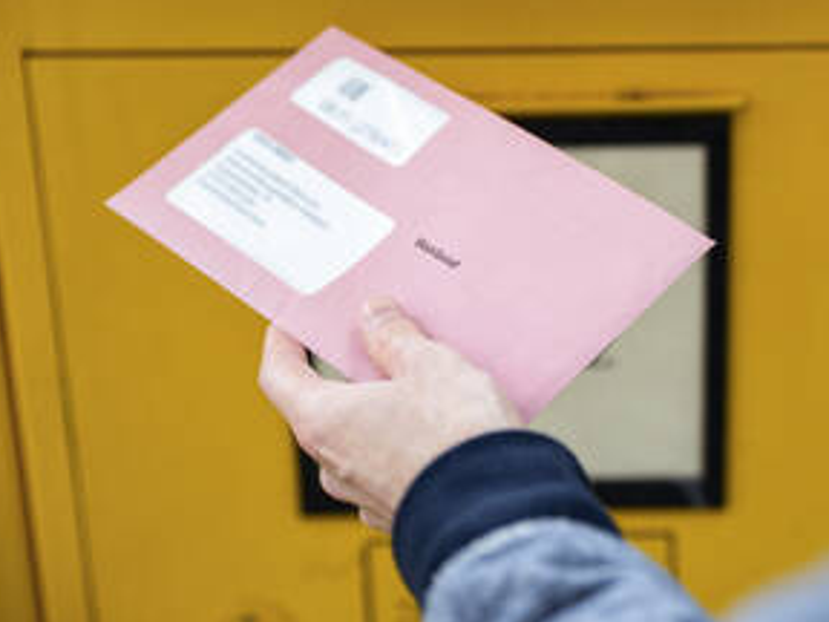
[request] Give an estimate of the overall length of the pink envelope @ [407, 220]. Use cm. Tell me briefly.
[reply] Estimated 24.6 centimetres.
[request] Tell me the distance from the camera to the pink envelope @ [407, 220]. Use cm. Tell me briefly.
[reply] Around 110.8 centimetres.
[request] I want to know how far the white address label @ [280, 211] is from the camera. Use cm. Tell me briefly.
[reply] Looks like 110.3 centimetres.
